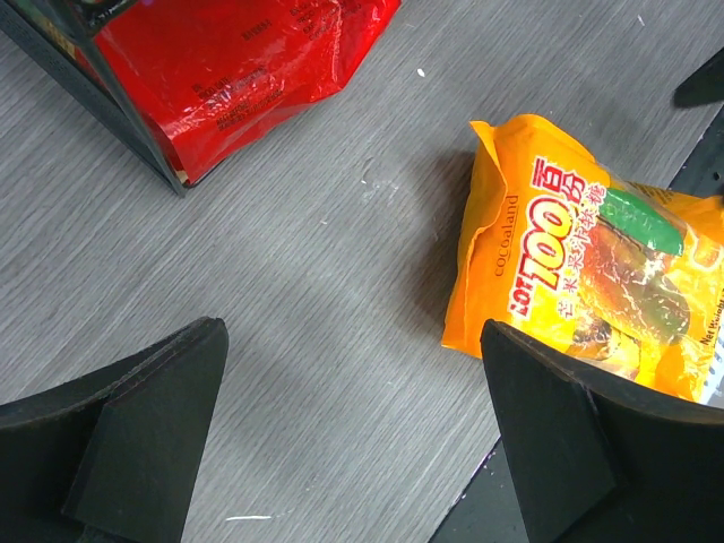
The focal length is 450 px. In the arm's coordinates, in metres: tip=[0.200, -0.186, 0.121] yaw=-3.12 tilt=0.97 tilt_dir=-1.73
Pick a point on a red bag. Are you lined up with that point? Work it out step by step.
Red bag: pixel (215, 72)
Going straight down, the gripper lands at: (308, 318)
Offset right in the picture ≈ -0.049 m
Offset up in the picture ≈ 0.100 m
Picture right, in the arm's axes = (cos(yaw), sin(yaw)) = (cos(-3.12), sin(-3.12)) = (-1.000, -0.022)
Picture up, in the arm's axes = (-sin(yaw), cos(yaw)) = (0.022, -1.000)
Move = offset right × picture right + offset up × picture up = -0.049 × (-1.000, -0.022) + 0.100 × (0.022, -1.000) = (0.051, -0.099) m
Target = tip + move = (0.200, -0.186) + (0.051, -0.099) = (0.251, -0.285) m
Length of the move = √(0.051² + (-0.099)²) = 0.111 m
Lined up (within 0.02 m)? 0.111 ≥ 0.02, so no
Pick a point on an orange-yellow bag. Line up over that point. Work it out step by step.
Orange-yellow bag: pixel (600, 265)
Going straight down, the gripper lands at: (308, 318)
Offset right in the picture ≈ 0.143 m
Offset up in the picture ≈ 0.028 m
Picture right, in the arm's axes = (cos(yaw), sin(yaw)) = (cos(-3.12), sin(-3.12)) = (-1.000, -0.022)
Picture up, in the arm's axes = (-sin(yaw), cos(yaw)) = (0.022, -1.000)
Move = offset right × picture right + offset up × picture up = 0.143 × (-1.000, -0.022) + 0.028 × (0.022, -1.000) = (-0.142, -0.031) m
Target = tip + move = (0.200, -0.186) + (-0.142, -0.031) = (0.058, -0.217) m
Length of the move = √((-0.142)² + (-0.031)²) = 0.145 m
Lined up before the move (within 0.02 m)? 0.145 ≥ 0.02, so no
